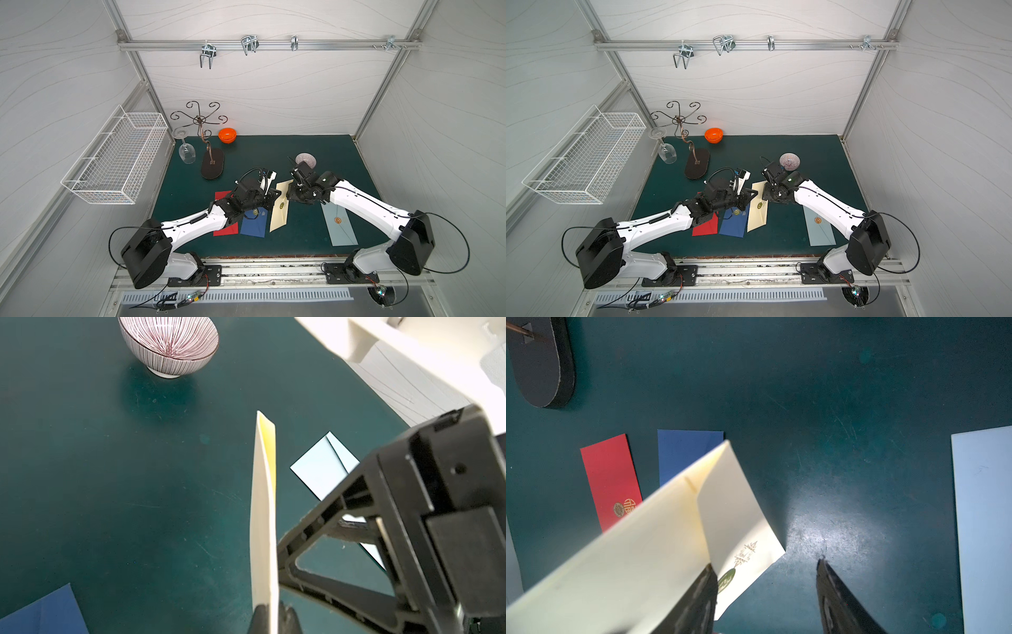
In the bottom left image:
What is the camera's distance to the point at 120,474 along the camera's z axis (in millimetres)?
288

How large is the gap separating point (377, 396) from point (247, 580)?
0.441 meters

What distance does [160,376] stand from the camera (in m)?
0.364

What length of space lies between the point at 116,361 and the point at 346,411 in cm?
35.2

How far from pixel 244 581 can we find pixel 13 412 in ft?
0.845

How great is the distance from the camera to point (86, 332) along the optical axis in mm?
359

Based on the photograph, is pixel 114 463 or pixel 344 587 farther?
pixel 114 463

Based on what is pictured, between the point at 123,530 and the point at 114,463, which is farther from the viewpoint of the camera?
the point at 114,463

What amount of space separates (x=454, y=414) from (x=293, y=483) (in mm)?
279

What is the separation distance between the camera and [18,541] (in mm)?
235

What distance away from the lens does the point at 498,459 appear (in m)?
0.068

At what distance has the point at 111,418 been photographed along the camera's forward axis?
12.34 inches

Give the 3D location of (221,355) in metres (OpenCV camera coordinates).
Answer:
(-0.045, -0.169, 0.430)

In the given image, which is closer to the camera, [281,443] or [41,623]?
[41,623]

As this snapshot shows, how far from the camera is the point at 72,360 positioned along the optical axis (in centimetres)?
33.2

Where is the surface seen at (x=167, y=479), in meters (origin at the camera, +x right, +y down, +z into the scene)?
(-0.085, 0.003, 0.302)

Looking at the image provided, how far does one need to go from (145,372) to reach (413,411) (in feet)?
1.663

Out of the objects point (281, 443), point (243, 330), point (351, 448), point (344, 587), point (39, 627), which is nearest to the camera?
point (344, 587)

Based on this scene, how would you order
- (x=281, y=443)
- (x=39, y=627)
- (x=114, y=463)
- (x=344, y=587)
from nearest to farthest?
(x=344, y=587), (x=39, y=627), (x=114, y=463), (x=281, y=443)

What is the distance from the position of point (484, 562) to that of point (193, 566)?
23.5 cm

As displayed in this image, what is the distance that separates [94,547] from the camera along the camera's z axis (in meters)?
0.251

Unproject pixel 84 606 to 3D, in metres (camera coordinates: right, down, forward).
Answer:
(-0.124, 0.090, 0.230)

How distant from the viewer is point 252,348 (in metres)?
0.471
